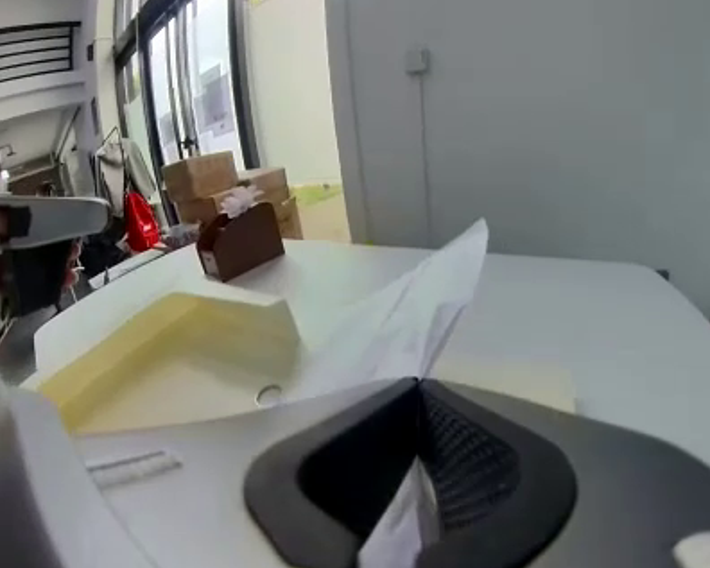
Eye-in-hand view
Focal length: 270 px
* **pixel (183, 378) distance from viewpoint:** 30 centimeters
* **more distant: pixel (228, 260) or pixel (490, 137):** Pixel (490, 137)
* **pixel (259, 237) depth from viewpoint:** 56 centimeters
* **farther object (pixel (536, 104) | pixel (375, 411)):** Pixel (536, 104)
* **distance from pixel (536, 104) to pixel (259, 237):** 90 centimeters
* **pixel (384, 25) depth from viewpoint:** 73 centimeters
